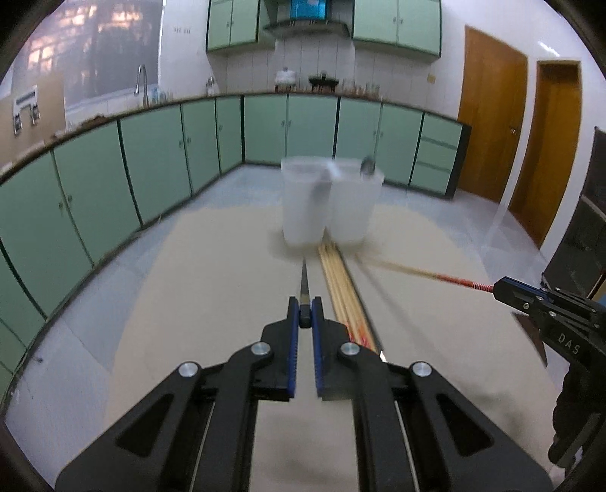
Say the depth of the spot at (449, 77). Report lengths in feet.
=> Roughly 5.1 feet from the viewpoint.
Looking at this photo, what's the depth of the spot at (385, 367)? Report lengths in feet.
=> I'd say 0.2 feet.
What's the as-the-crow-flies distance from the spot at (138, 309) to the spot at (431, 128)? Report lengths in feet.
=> 7.1 feet
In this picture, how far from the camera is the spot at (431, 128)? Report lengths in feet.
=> Approximately 5.1 feet.
